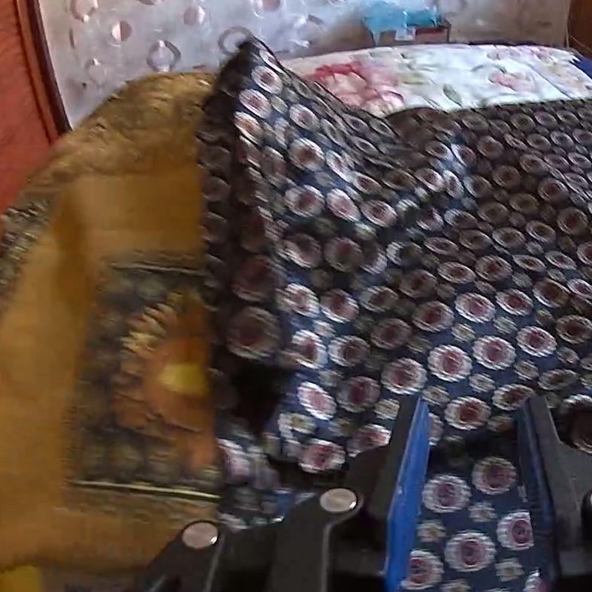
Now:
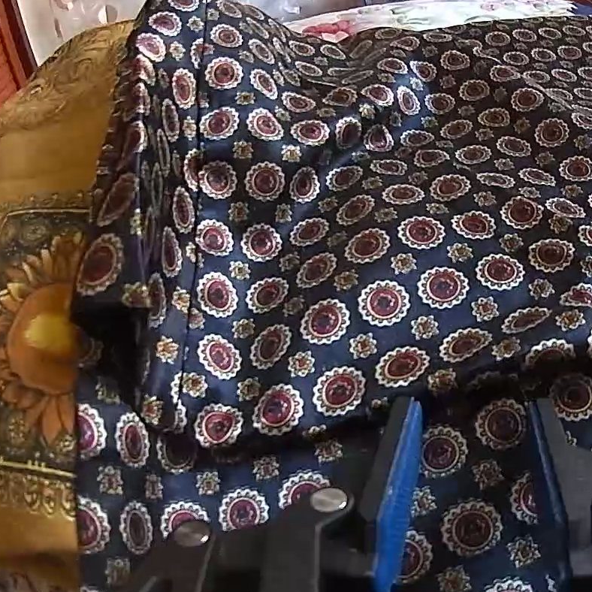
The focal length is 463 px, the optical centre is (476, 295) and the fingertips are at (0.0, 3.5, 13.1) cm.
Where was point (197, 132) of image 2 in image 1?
[285, 207]
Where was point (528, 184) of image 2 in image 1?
[554, 267]
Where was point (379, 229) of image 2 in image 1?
[441, 303]
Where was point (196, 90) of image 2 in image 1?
[283, 168]
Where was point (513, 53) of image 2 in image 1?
[536, 137]
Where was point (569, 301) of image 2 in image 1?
[589, 366]
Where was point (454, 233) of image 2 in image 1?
[500, 308]
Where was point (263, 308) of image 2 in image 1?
[347, 362]
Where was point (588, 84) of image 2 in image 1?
out of view
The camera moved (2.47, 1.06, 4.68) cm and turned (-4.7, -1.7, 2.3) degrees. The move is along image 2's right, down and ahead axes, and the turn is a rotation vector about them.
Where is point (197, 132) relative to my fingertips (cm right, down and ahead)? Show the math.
Match in image 1: (285, 207)
Lens distortion: too large to triangulate
Depth by eye ≈ 14.3 cm
Right of the camera ≈ -10.5 cm
Down from the camera ≈ -6.1 cm
From the fingertips = (right, down, depth) − fingertips = (-10.5, -6.1, 14.3) − (0.0, 3.5, 13.1) = (-10.5, -9.6, 1.2) cm
Between the fingers? no
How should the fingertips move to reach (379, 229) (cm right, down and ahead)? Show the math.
Match in image 1: (441, 303)
Lens distortion: small
Corrected for the turn = (441, 303) rotated by (4.7, 1.7, -2.3) degrees = (454, 266)
Disparity in x = 454 − 379 = 75 px
Pixels from centre = 454 − 476 = -22 px
Depth = (focal length × move right − pixels from centre × move ahead) ÷ disparity = (463 × 2.47 − (-22) × 4.68) ÷ 75 = (1143.61 − (-102.96)) ÷ 75 = 1246.57 ÷ 75 = 16.6 cm
Right of the camera = (x − centre x) × depth ÷ focal length = (379 − 476) × 16.6 ÷ 463 = -3.5 cm
Down from the camera = (y − centre y) × depth ÷ focal length = (229 − 295) × 16.6 ÷ 463 = -2.4 cm
From the fingertips = (right, down, depth) − fingertips = (-3.5, -2.4, 16.6) − (0.0, 3.5, 13.1) = (-3.5, -5.9, 3.5) cm
Between the fingers? no
